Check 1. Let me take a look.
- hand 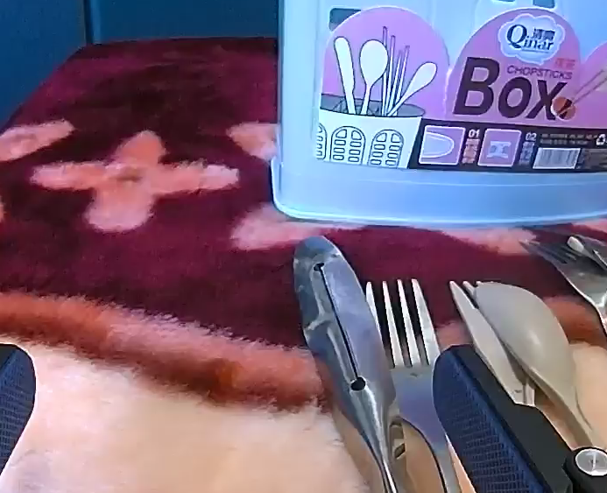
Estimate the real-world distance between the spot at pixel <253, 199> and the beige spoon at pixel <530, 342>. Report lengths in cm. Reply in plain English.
14.2 centimeters

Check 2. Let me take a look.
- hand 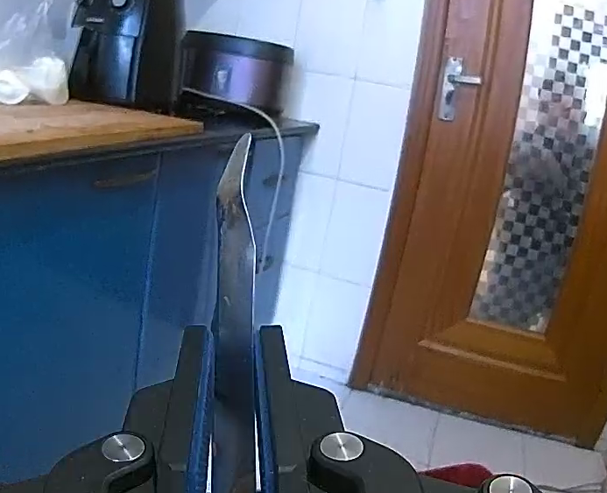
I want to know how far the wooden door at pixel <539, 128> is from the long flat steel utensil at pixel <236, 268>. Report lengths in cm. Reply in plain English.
Roughly 146.9 centimeters.

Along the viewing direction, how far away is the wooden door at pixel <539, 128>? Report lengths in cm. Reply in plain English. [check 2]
138.3 centimeters from the camera.

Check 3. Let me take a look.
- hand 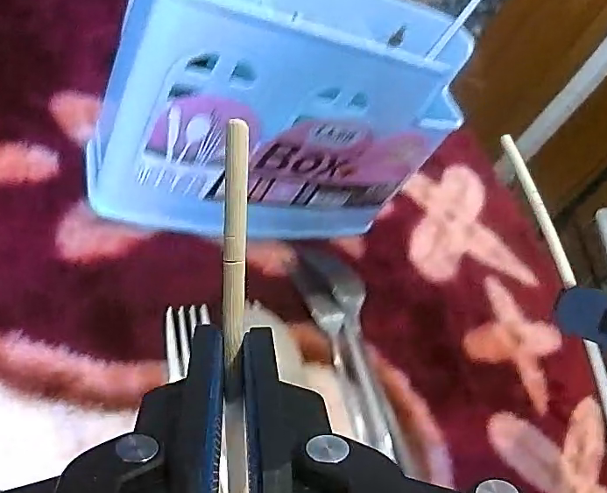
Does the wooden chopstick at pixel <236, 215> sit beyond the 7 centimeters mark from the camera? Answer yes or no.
yes

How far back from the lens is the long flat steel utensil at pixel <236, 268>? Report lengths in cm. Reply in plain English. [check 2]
Around 11.8 centimeters.

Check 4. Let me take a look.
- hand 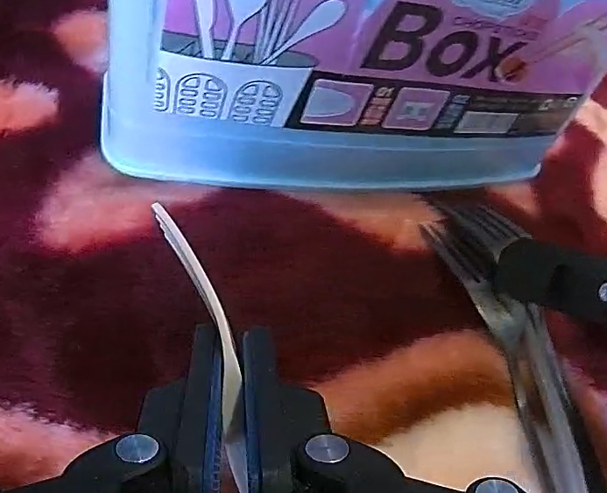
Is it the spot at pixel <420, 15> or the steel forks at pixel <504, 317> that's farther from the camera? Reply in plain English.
The steel forks at pixel <504, 317>.

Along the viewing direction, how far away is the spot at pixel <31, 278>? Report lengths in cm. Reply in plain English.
I'd estimate 13.5 centimeters.

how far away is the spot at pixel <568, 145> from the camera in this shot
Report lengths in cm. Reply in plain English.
It's 25.2 centimeters away.

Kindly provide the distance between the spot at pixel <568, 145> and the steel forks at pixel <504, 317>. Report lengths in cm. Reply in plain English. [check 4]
Just about 13.5 centimeters.

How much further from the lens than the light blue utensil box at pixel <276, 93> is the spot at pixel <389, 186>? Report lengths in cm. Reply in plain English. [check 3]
9.7 centimeters more distance.

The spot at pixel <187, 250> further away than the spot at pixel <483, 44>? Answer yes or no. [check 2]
no

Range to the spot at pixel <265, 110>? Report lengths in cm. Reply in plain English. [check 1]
Close to 33.9 centimeters.

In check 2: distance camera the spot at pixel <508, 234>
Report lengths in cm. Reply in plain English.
That's 148.0 centimeters.

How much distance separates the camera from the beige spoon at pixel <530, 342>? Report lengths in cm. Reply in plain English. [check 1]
That's 16.5 centimeters.

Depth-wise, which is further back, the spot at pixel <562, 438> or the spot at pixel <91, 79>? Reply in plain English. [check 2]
The spot at pixel <562, 438> is deeper.

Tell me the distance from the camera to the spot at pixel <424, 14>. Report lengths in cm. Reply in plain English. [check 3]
Looks like 29.5 centimeters.

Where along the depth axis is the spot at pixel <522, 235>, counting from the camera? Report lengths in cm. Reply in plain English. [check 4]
Roughly 18.9 centimeters from the viewpoint.

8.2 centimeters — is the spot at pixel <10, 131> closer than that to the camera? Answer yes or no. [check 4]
no

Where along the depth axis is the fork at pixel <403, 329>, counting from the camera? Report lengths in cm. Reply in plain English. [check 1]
It's 17.8 centimeters away.

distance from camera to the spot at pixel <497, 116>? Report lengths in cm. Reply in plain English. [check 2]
Depth: 140.6 centimeters.

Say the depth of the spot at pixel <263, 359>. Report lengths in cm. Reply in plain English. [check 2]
Maybe 10.7 centimeters.

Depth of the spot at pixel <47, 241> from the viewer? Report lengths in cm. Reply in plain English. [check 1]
I'd estimate 20.5 centimeters.

